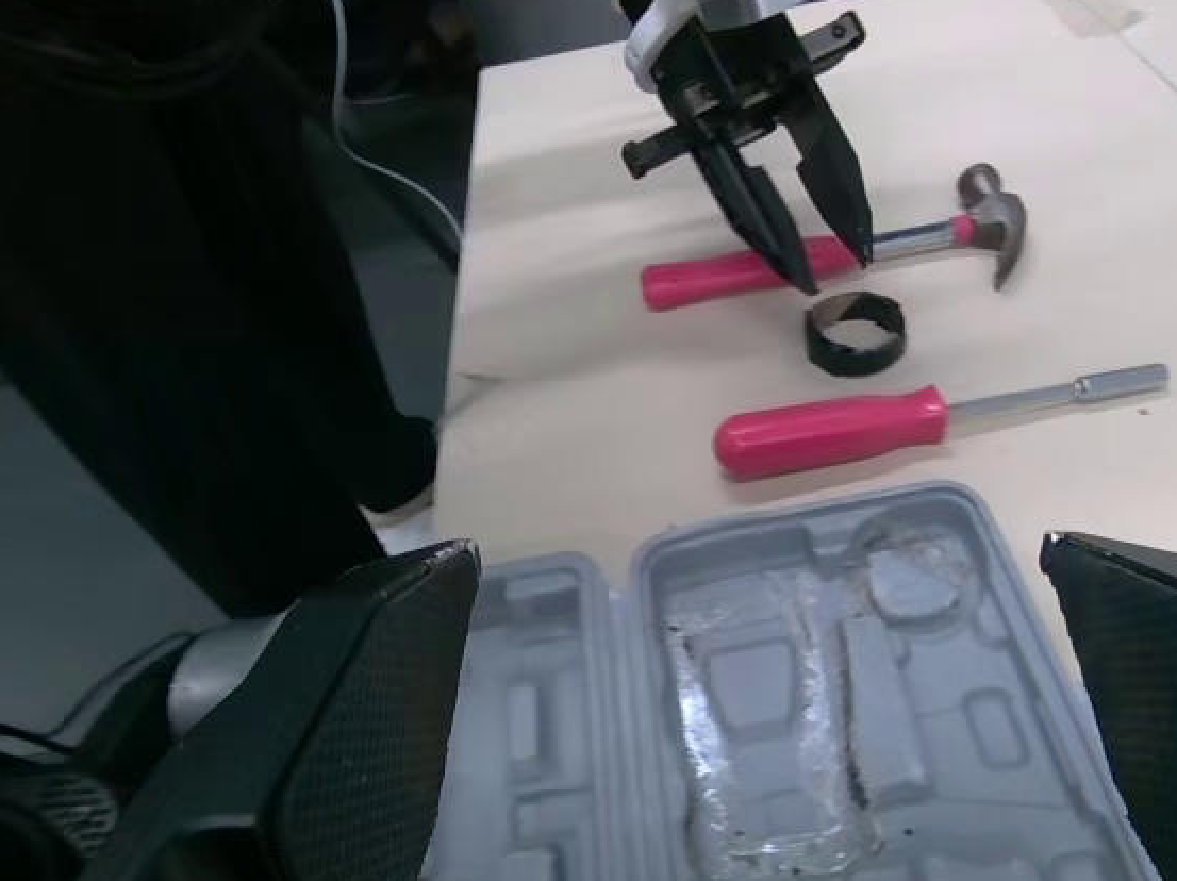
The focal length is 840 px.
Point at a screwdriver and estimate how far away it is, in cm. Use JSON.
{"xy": [816, 435], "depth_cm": 31.5}
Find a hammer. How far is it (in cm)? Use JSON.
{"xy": [990, 226], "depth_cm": 38.2}
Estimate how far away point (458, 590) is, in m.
0.10
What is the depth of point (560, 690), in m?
0.27
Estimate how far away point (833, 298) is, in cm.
37.1
